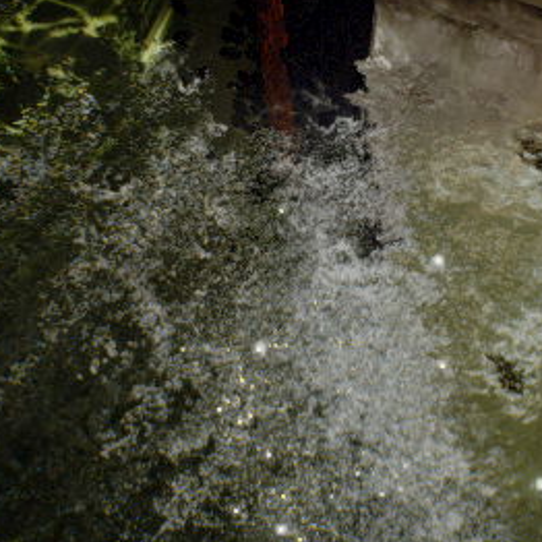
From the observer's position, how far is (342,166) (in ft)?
11.6

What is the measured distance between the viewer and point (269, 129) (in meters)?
4.59

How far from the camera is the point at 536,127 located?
3904mm

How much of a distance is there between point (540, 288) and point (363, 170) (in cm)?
137

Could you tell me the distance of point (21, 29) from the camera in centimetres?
816

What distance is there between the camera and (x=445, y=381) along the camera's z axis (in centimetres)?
357

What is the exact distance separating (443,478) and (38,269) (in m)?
5.13

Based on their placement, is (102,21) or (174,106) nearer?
(174,106)

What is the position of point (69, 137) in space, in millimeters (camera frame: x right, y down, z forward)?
(-2318, -1604, 7775)

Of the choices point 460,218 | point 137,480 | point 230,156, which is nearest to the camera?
point 460,218

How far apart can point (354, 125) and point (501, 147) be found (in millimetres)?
985

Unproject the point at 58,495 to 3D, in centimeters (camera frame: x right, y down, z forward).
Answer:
(-183, 186, 670)

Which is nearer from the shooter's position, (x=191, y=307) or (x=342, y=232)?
(x=342, y=232)

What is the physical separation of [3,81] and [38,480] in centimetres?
438

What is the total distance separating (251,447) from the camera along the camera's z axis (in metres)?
5.10

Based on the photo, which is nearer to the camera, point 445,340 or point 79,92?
point 445,340

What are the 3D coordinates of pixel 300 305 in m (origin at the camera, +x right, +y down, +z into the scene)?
(0.20, 0.17, 4.27)

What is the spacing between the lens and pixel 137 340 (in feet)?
22.8

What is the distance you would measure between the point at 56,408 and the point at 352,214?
4473 mm

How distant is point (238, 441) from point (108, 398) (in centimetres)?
208

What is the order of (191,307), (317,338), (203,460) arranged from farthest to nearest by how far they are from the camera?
(203,460), (317,338), (191,307)

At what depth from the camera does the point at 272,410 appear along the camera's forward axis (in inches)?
156
